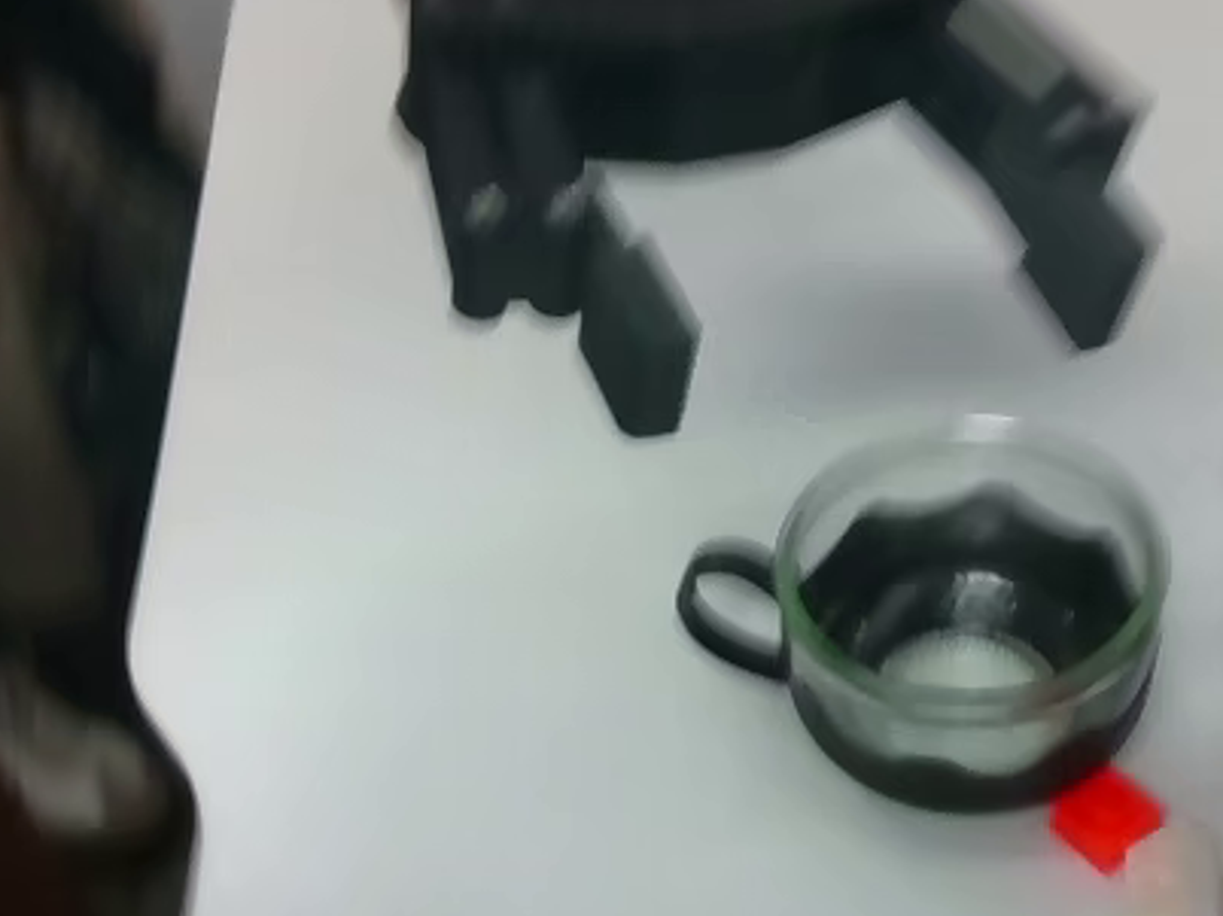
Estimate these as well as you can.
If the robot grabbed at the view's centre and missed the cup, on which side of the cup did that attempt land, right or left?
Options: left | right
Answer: left
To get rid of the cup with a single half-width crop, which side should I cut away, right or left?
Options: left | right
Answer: right
